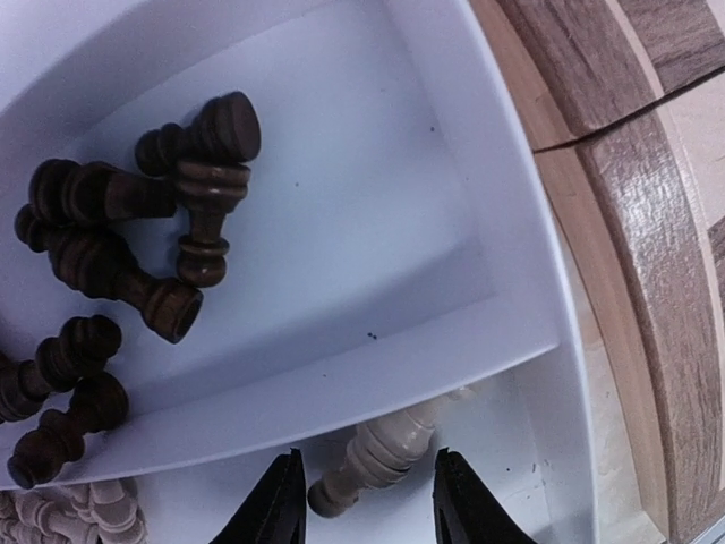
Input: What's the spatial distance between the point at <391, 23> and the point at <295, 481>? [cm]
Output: I get 10.8 centimetres.
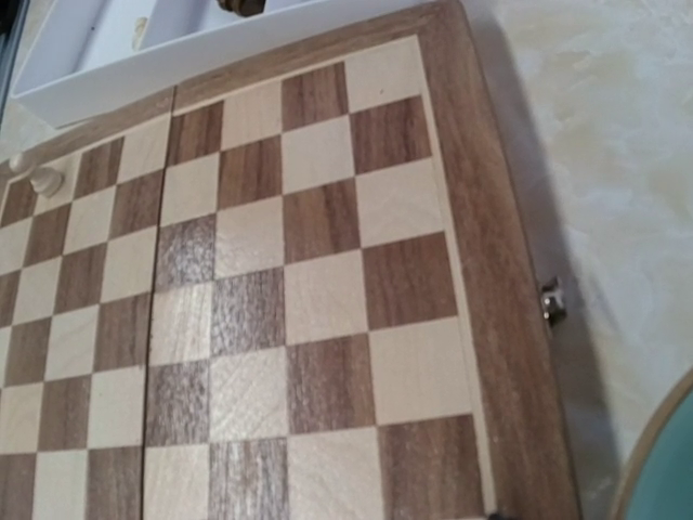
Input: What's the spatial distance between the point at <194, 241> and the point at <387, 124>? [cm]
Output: I get 9.0 centimetres.
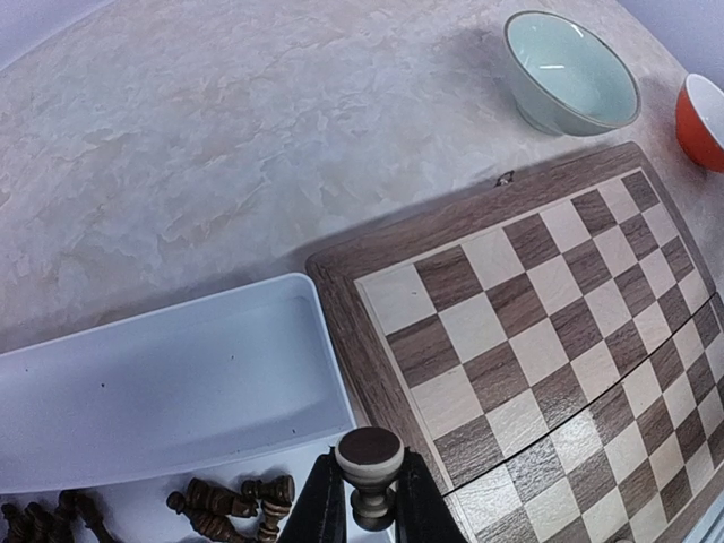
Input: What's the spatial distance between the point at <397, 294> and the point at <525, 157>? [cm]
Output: I get 16.0 centimetres.
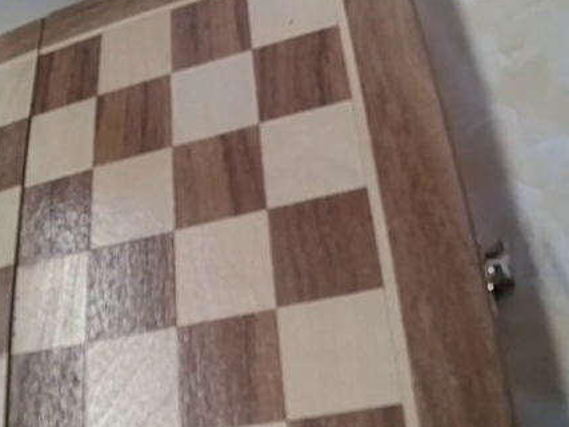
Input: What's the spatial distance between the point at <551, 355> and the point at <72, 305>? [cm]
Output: I get 14.1 centimetres.
